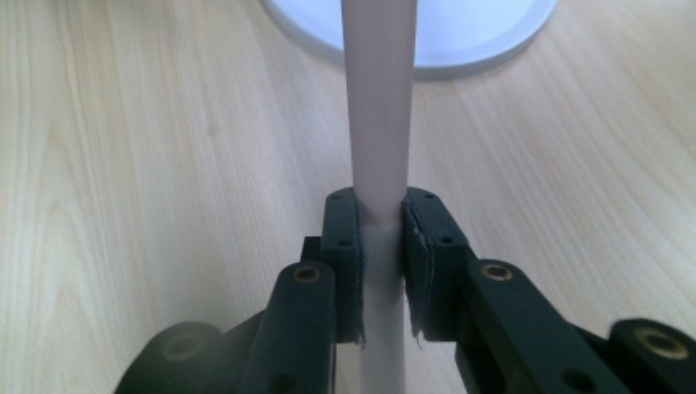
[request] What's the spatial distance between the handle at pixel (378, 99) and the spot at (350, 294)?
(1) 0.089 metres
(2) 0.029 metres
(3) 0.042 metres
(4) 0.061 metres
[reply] 3
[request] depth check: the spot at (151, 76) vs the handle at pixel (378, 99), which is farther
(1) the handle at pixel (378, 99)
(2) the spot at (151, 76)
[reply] 2
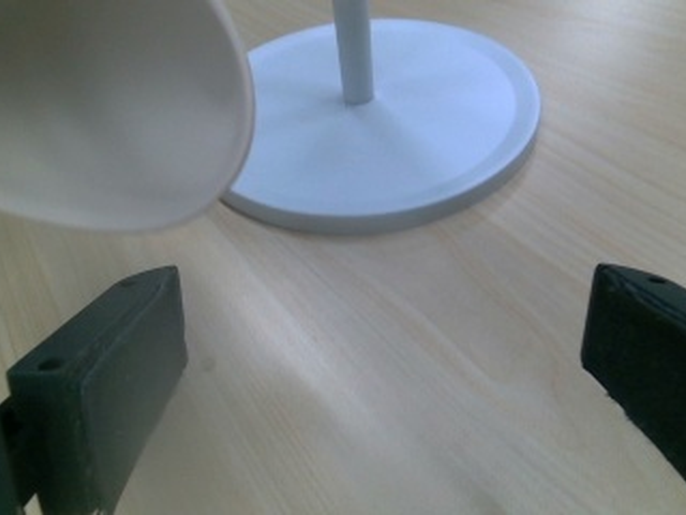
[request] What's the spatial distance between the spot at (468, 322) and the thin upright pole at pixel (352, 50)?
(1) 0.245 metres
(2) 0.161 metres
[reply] 2
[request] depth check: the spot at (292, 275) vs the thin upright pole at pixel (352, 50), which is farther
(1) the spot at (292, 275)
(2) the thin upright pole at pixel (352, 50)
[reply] 2
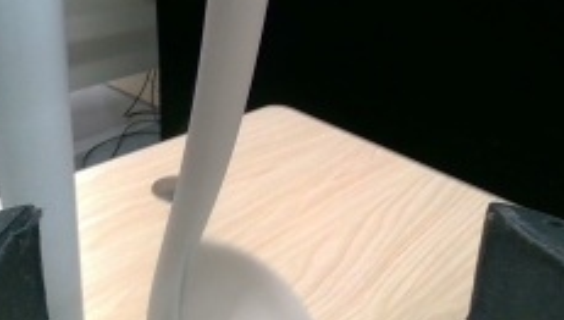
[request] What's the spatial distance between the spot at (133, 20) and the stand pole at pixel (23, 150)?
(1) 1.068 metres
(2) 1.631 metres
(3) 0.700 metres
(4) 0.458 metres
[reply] 2
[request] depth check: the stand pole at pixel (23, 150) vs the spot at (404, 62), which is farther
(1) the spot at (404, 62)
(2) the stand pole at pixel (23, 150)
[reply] 1
